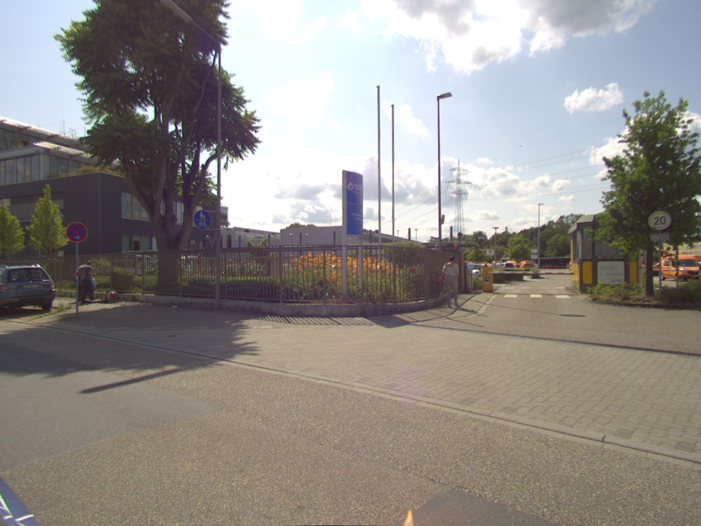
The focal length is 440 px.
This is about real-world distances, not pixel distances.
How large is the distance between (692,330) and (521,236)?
74.0 meters

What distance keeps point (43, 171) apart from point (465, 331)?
45060 millimetres

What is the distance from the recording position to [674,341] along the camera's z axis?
8.22 m

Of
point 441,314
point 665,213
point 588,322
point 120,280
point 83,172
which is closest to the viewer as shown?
point 588,322

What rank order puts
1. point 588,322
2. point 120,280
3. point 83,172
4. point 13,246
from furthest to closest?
1. point 83,172
2. point 13,246
3. point 120,280
4. point 588,322

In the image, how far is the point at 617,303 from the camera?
14560mm

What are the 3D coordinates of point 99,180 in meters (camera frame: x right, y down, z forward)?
(-21.68, -6.92, 36.93)

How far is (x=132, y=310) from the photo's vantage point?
14663 mm

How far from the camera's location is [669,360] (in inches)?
270

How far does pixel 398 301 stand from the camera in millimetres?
13995

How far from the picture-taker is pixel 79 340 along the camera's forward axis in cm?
947

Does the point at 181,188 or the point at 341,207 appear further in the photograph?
the point at 181,188

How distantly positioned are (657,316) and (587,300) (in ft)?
17.6

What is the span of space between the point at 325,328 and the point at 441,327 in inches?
110

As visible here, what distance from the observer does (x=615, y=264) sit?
1898 cm

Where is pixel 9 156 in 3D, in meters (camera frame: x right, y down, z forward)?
(-33.92, -10.25, 42.31)

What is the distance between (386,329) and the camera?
34.0 ft

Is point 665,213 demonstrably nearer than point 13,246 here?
Yes

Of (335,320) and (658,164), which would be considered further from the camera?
(658,164)

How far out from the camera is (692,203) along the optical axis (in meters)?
14.1

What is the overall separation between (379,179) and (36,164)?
3943cm

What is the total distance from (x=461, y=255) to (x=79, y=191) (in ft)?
112

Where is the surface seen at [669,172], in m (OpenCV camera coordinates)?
(10.92, -3.02, 15.37)
